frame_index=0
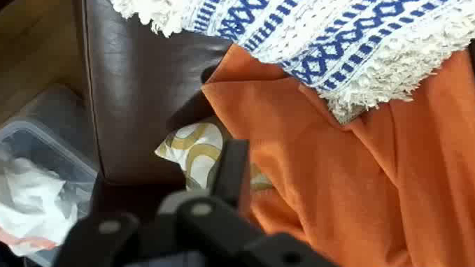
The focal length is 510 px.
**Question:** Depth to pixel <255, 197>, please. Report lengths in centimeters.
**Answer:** 79.6cm

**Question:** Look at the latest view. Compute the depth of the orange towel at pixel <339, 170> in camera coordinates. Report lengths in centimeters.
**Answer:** 76.4cm

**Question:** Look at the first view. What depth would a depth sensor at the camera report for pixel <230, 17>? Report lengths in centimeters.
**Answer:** 68.8cm

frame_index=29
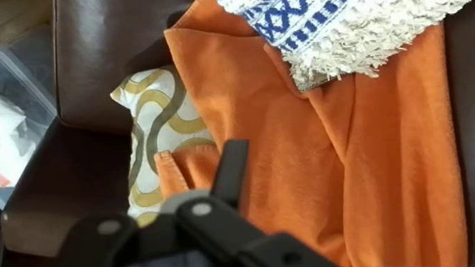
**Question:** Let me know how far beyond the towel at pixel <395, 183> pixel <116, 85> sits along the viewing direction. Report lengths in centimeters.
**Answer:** 24.8cm

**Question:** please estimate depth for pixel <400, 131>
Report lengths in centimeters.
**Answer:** 70.0cm

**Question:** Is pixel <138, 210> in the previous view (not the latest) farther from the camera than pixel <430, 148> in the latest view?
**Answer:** Yes

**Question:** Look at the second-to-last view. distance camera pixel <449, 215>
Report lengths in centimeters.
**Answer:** 74.0cm

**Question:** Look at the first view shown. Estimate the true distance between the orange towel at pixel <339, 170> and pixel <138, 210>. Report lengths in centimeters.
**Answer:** 44.2cm

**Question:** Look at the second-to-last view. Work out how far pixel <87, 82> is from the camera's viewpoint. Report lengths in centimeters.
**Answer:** 95.2cm

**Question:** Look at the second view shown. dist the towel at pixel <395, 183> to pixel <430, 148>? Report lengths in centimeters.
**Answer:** 6.8cm

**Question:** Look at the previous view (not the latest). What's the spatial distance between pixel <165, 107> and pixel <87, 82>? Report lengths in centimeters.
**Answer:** 15.1cm

